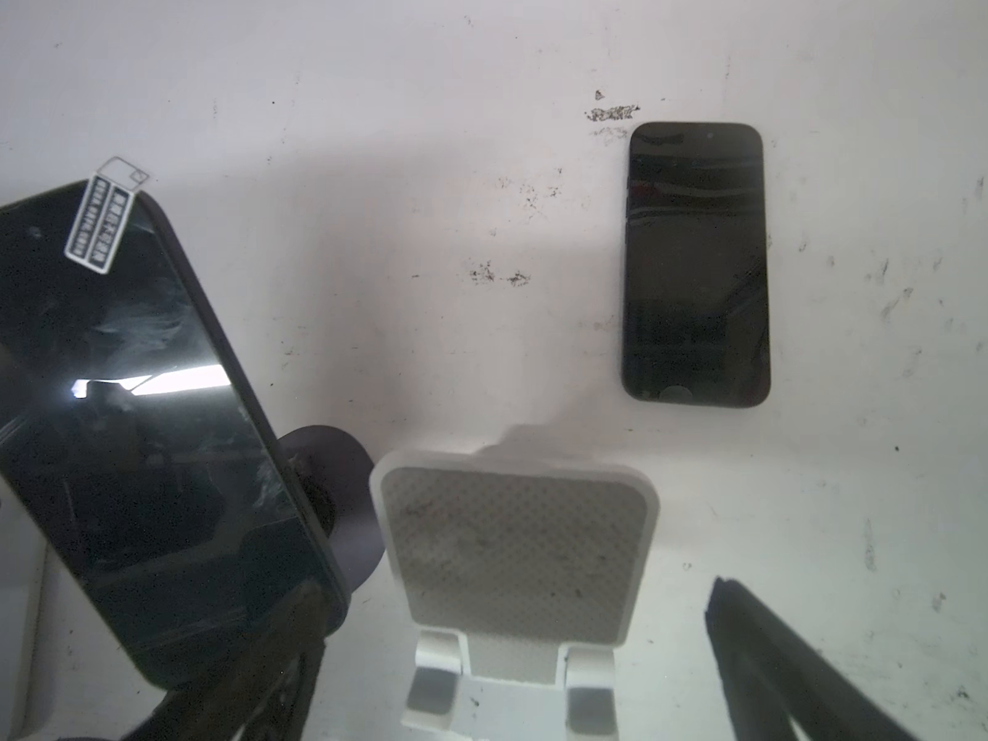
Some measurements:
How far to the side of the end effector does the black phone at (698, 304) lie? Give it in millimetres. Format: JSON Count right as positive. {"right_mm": 93}
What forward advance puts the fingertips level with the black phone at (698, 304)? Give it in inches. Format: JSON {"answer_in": 5.5}
